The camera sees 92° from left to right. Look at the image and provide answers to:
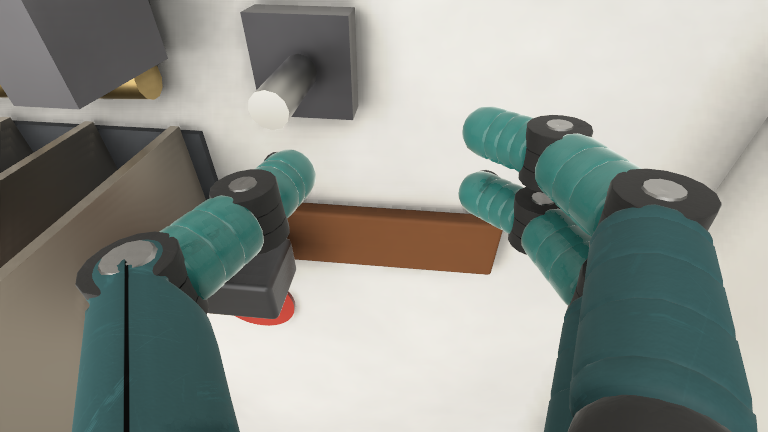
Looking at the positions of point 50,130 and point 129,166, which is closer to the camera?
point 129,166

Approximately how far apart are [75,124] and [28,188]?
0.068 metres

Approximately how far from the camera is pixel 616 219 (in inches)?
2.69

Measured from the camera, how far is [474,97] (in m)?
0.221

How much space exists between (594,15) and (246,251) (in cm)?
20.1

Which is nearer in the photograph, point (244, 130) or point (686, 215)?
point (686, 215)

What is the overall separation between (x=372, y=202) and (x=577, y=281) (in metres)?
0.197

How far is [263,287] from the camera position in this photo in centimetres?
23.1

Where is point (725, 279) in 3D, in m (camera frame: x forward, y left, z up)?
(0.232, -0.211, -0.039)

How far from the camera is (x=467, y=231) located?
0.268 m

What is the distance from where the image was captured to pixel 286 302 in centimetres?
36.0

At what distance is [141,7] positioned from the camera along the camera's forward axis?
0.627ft

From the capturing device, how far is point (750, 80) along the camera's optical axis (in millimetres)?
201

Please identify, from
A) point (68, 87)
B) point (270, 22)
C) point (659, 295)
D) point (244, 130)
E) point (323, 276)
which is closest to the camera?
point (659, 295)

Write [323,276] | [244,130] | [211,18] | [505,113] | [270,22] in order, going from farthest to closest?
[323,276] → [244,130] → [211,18] → [270,22] → [505,113]

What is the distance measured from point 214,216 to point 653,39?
0.225 m

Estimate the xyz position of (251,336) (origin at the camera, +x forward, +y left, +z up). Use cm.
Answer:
(41.2, 14.6, -13.2)

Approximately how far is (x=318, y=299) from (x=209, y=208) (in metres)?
0.277

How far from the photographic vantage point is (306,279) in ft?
1.120

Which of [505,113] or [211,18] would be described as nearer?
[505,113]

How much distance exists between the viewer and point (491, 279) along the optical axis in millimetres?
318

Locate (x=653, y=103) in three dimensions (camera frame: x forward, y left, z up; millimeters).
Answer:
(213, -153, 64)

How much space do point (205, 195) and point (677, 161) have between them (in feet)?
1.055
